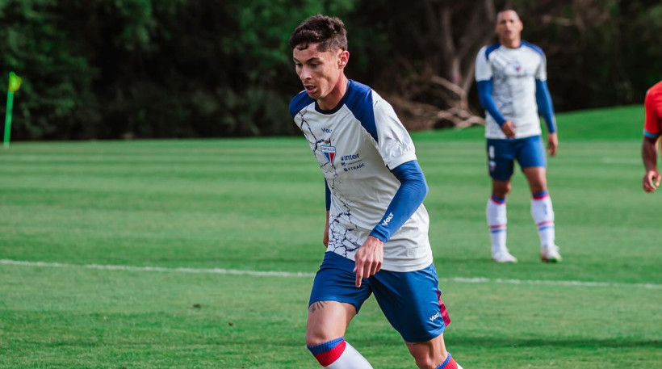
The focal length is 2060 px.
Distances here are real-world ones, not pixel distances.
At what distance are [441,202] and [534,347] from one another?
18184 millimetres

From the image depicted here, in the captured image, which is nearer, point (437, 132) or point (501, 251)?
point (501, 251)

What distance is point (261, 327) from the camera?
13875 mm

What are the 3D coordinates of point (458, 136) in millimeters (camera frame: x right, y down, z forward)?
(4452, -1696, 72187)

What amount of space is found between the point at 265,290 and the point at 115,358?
480 centimetres

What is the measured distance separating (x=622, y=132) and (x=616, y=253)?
4694 centimetres

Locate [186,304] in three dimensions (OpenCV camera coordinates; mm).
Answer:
(-1080, 895, 15453)

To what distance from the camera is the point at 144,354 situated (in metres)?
12.2

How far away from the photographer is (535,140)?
2000 cm

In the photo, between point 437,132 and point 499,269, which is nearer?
point 499,269

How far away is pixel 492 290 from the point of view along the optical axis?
55.3 ft

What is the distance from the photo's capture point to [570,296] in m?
16.4

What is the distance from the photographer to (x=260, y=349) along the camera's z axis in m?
12.6

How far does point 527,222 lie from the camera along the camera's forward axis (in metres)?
26.4

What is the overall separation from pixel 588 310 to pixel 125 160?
34.3 m

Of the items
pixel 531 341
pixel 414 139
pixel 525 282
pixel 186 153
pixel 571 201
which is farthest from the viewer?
pixel 414 139

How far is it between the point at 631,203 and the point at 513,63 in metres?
11.1

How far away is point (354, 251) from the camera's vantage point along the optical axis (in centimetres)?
909

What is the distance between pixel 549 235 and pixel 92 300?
583 cm

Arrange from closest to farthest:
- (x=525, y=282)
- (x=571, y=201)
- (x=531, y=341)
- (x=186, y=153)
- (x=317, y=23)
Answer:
(x=317, y=23) → (x=531, y=341) → (x=525, y=282) → (x=571, y=201) → (x=186, y=153)

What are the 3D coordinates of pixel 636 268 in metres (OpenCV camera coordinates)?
(2.86, 0.78, 19.27)

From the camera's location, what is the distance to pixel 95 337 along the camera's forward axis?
13.1 meters

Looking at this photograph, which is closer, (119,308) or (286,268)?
(119,308)
